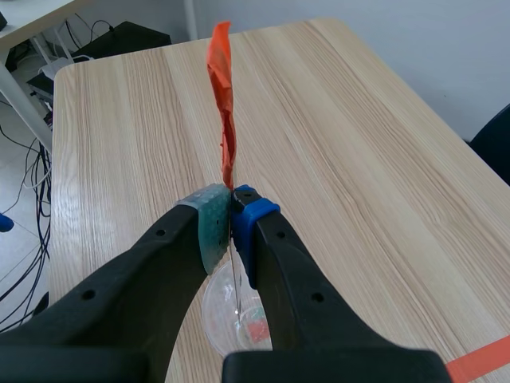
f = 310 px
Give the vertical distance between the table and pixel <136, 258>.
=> 27.8 cm
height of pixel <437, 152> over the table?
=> 0.0 cm
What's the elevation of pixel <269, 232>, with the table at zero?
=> 26.7 cm
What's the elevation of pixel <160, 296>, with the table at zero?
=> 26.7 cm
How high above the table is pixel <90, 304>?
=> 28.7 cm
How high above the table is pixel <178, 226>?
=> 26.9 cm
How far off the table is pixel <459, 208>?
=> 0.0 cm
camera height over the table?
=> 35.0 cm
